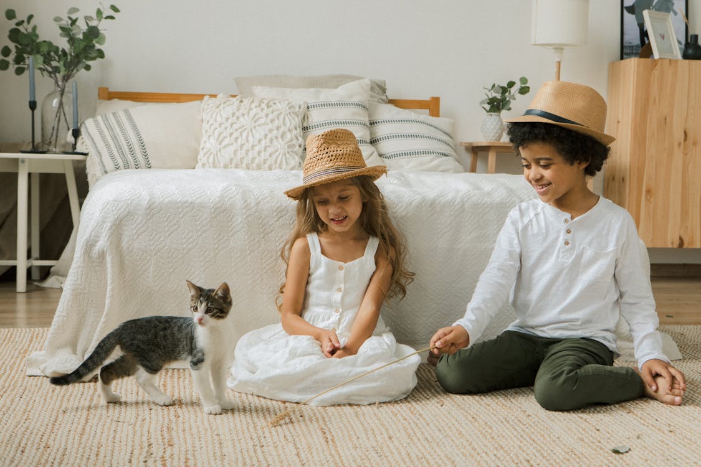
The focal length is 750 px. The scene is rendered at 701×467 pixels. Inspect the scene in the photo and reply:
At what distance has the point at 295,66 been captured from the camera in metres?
3.70

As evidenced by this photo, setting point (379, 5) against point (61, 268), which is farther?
point (379, 5)

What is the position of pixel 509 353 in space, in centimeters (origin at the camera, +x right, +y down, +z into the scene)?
(36, 28, 172)

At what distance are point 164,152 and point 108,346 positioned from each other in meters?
1.47

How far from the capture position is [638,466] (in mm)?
1280

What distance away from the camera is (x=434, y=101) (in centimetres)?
377

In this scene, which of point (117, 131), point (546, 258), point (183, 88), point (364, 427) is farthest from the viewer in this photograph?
point (183, 88)

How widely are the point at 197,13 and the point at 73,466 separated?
2.75 meters

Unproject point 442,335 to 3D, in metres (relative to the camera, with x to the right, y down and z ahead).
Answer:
(0.19, 0.21, 1.57)

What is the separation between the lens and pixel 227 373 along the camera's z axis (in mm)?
1849

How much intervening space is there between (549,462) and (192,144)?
2.06m

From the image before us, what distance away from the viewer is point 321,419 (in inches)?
59.1

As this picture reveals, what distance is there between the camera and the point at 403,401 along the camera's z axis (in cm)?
164

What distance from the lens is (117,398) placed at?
1580mm

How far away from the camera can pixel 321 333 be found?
1716mm

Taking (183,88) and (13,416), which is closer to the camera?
(13,416)

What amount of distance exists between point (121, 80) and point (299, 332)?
7.32 ft

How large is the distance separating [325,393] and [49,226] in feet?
7.48

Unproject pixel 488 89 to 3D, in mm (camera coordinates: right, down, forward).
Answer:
(727, -755, 3936)

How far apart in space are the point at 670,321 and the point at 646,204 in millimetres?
1158

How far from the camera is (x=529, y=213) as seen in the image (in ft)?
5.93

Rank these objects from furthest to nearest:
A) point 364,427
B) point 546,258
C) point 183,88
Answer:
point 183,88, point 546,258, point 364,427

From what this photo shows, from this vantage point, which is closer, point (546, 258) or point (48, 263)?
point (546, 258)
